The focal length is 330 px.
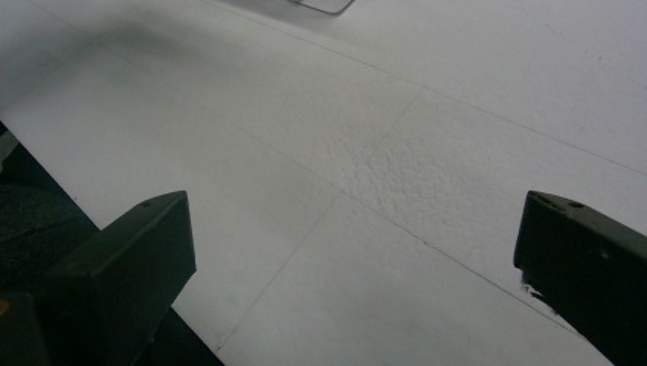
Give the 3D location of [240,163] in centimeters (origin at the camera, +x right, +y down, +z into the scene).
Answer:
(-5.5, -1.2, 22.0)

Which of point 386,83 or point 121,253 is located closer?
point 121,253

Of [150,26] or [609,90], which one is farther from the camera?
[150,26]

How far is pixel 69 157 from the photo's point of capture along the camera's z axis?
0.829 feet

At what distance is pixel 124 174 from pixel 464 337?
235 millimetres

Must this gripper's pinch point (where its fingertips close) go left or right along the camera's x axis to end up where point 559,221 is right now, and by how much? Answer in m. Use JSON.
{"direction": "right", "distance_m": 0.045}

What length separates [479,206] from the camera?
0.585 feet

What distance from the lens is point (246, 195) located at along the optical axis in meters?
0.208

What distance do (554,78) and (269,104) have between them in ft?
0.615

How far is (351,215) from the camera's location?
189 millimetres

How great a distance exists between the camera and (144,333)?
7.0 cm

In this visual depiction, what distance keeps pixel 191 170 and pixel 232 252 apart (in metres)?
0.070

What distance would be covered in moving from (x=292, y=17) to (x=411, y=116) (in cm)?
14.6

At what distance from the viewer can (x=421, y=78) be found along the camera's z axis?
8.87 inches

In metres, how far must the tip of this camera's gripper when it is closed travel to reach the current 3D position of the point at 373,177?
0.088

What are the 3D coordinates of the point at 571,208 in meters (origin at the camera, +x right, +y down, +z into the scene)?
(0.057, 0.006, 0.076)

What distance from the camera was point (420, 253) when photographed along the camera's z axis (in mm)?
172

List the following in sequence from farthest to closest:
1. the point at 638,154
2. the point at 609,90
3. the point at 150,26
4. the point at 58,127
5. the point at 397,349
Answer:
the point at 150,26 → the point at 58,127 → the point at 609,90 → the point at 638,154 → the point at 397,349

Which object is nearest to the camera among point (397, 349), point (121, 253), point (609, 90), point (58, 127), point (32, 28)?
point (121, 253)

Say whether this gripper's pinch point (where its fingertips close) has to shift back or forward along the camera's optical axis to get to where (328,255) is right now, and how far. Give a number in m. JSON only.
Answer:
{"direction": "forward", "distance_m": 0.069}

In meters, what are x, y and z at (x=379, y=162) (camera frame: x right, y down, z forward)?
(0.034, -0.012, 0.202)

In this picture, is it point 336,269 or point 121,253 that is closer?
point 121,253

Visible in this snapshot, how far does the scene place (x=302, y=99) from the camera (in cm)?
23.6

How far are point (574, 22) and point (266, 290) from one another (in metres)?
0.267

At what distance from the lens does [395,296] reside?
0.541 feet

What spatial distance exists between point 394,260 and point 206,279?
0.345ft

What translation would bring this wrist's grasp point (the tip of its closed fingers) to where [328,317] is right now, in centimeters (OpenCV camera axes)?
(-0.6, 6.1, 5.4)
